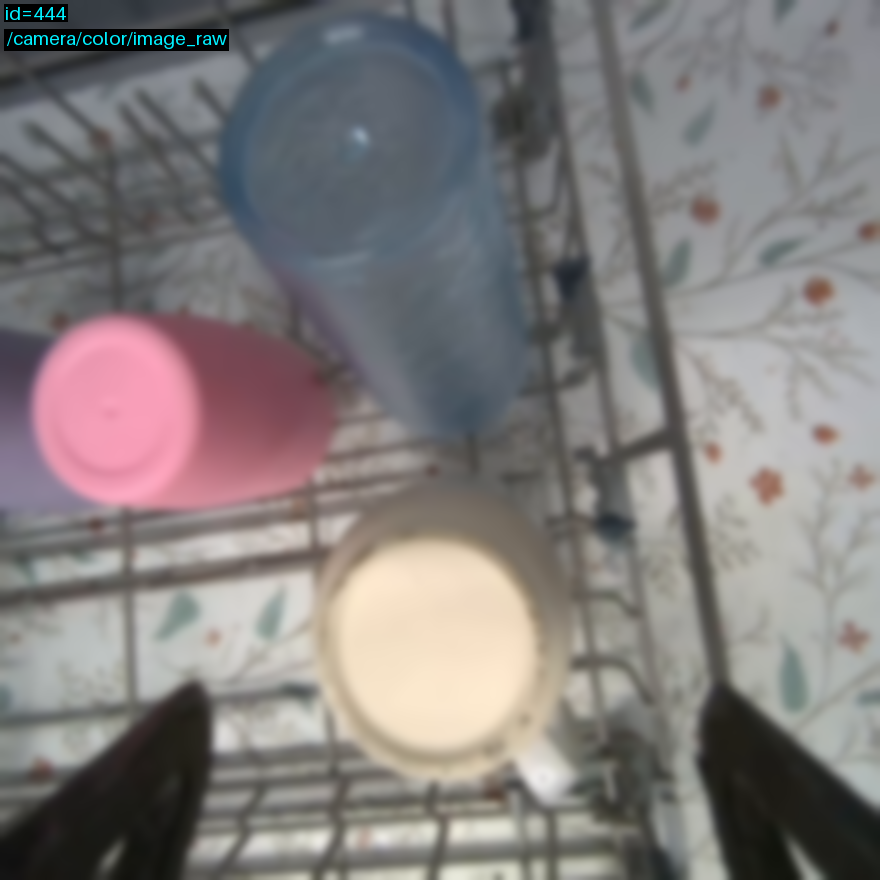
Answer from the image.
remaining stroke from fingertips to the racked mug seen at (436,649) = 0.041 metres.
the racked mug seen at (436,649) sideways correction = 0.004 metres left.
